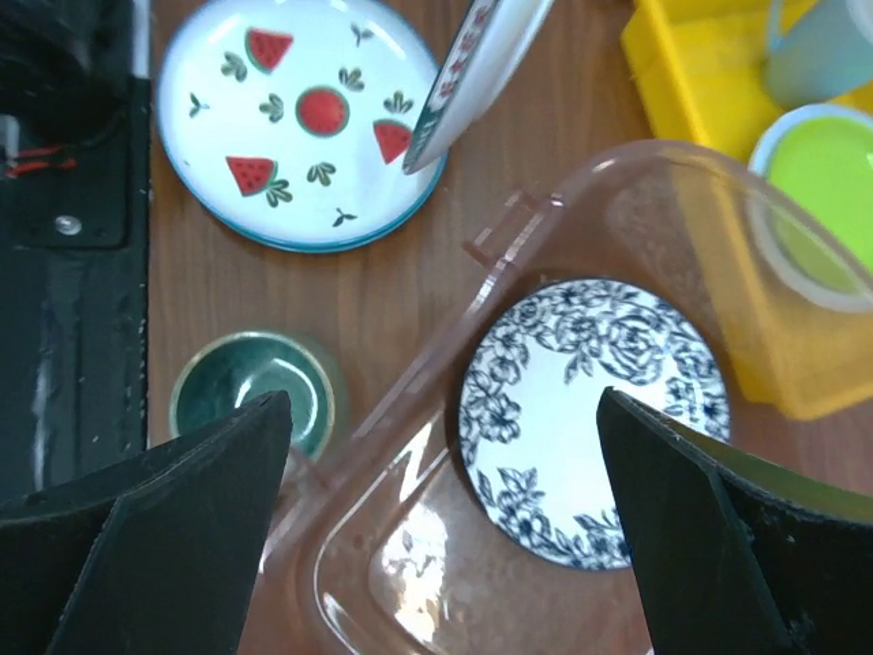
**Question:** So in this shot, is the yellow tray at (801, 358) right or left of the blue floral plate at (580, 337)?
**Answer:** right

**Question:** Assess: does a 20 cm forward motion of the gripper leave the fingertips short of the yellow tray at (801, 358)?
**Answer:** no

